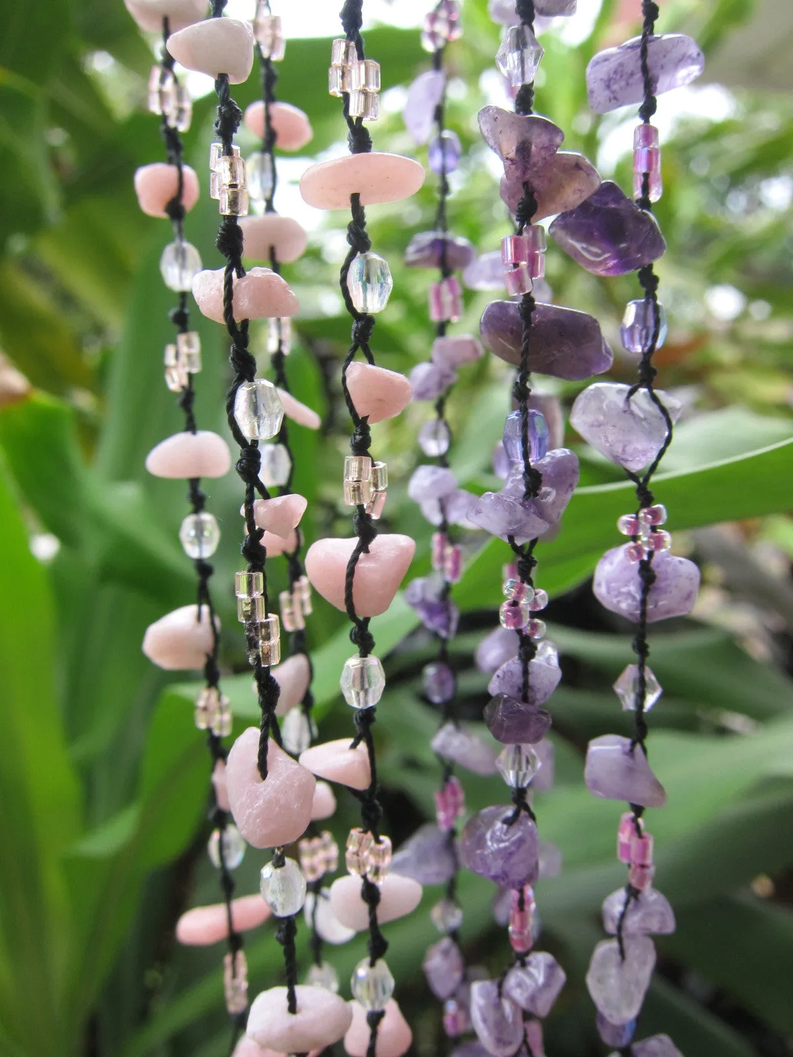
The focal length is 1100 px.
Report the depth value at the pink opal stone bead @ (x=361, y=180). ~3.7 inches
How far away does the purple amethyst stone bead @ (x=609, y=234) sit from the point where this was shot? ~3.8 inches
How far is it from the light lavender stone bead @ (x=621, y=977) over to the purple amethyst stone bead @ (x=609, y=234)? ~2.9 inches
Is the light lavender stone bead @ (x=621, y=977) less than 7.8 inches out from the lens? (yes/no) yes
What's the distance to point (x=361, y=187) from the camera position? ~3.7 inches
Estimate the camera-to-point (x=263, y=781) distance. ~3.8 inches
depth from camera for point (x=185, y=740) ~5.9 inches
